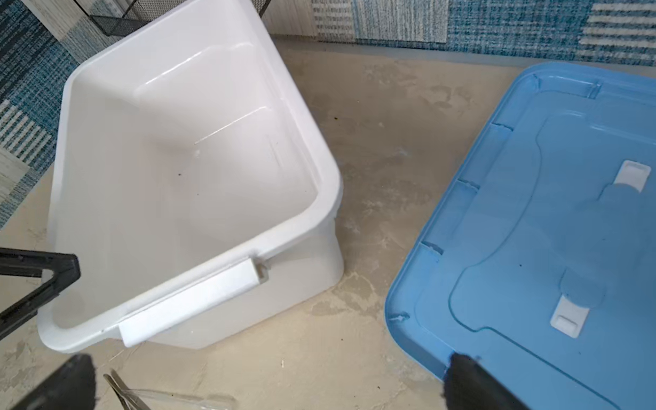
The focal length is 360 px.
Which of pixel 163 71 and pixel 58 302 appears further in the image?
pixel 163 71

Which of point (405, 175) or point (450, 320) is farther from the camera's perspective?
point (405, 175)

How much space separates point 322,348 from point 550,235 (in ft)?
0.74

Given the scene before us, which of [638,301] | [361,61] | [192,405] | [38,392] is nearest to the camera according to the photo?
[38,392]

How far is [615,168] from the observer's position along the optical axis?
37.3 cm

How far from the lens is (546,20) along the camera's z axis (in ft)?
1.45

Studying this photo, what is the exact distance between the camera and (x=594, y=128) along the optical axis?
0.39 metres

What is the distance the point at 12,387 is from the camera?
1.343ft

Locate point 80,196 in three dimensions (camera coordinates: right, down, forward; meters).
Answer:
(-0.226, -0.007, 0.298)

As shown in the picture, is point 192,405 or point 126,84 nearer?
point 192,405

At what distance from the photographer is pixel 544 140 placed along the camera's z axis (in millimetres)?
400

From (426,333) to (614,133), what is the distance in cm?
25.4

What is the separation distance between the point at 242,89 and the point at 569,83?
1.219 ft

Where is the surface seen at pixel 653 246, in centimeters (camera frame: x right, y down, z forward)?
(25.5, 2.9, 33.9)

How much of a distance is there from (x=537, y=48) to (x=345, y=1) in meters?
0.25

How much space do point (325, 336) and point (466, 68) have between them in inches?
13.50

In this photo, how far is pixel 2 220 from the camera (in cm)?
60.1

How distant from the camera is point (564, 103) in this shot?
41.2 cm

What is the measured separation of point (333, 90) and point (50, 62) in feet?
1.82

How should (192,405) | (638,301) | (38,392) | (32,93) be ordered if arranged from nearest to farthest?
(38,392) < (638,301) < (192,405) < (32,93)

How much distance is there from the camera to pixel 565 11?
1.403 ft

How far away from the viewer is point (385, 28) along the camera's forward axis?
1.730 ft

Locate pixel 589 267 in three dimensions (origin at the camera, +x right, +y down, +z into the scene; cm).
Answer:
(21.0, 4.6, 34.2)
